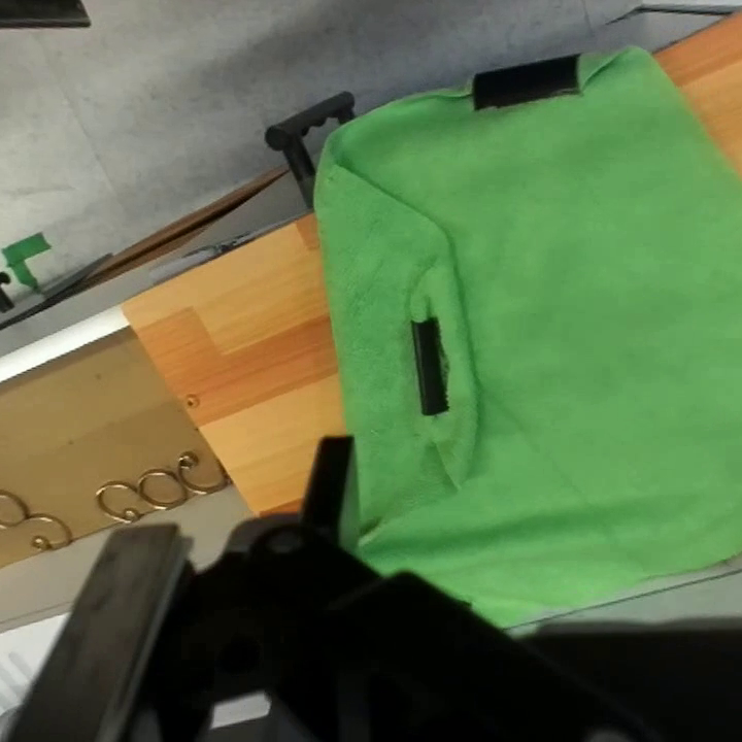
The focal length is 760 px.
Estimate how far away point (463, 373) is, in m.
0.361
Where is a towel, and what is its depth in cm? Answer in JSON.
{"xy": [548, 223], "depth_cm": 33.5}
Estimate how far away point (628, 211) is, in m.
0.327
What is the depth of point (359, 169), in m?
0.336
